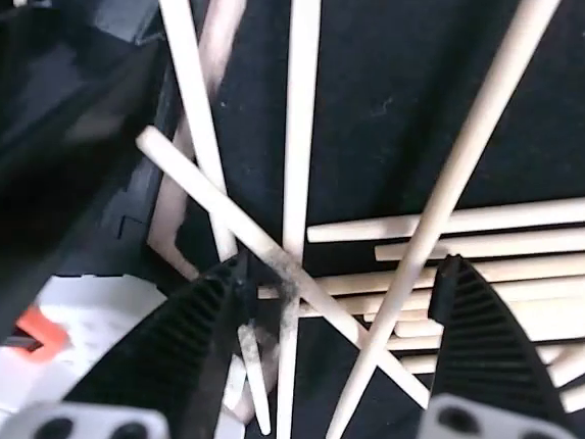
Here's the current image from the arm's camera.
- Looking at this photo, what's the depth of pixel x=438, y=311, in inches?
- 4.4 in
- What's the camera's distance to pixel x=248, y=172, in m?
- 0.118 m
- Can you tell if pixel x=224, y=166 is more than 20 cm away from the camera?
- nope
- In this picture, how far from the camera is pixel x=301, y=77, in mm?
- 95 mm
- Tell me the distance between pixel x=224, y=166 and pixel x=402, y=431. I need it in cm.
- 12.9 cm
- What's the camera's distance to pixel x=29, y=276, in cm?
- 7.9 cm
